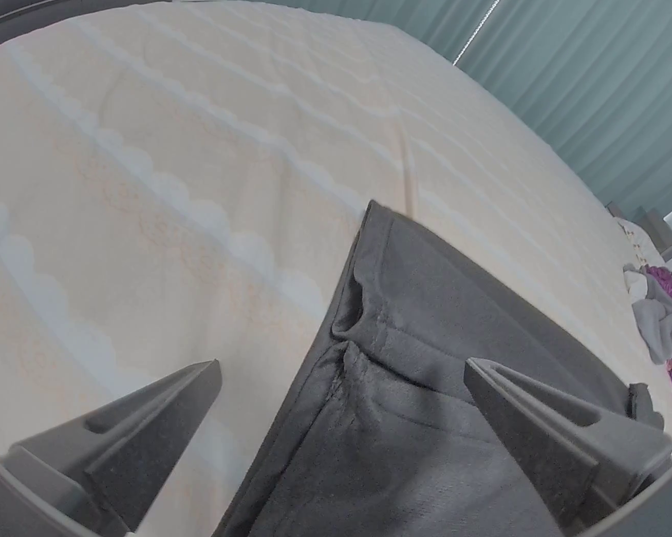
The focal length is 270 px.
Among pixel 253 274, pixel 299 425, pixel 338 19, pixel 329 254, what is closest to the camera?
pixel 299 425

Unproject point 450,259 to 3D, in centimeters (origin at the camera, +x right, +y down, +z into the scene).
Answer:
(7.7, -0.5, 17.0)

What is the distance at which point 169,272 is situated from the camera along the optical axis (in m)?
0.105

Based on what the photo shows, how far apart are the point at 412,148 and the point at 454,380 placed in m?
0.217

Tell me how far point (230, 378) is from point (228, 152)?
0.128 meters

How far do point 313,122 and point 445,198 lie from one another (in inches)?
5.34

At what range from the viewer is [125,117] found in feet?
0.417

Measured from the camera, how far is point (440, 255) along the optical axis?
167 mm

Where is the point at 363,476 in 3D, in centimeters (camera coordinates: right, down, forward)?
(1.0, 8.3, 9.2)

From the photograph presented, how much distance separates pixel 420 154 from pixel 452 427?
237mm

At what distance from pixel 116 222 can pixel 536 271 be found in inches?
13.62

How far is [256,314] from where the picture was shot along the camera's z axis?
4.49 inches

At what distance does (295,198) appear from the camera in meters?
0.153

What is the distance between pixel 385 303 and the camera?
0.432 ft

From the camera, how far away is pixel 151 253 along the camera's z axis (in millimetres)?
105

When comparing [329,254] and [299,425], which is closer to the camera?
[299,425]

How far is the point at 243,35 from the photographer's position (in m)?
0.251

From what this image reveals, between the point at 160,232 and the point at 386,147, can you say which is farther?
the point at 386,147

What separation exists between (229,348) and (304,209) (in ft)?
0.288

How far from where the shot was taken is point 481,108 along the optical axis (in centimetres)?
55.6

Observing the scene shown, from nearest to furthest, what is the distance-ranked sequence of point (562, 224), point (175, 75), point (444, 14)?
1. point (175, 75)
2. point (562, 224)
3. point (444, 14)

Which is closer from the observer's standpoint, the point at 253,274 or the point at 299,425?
the point at 299,425

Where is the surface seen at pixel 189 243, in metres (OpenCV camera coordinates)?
(-0.068, -0.010, 0.114)
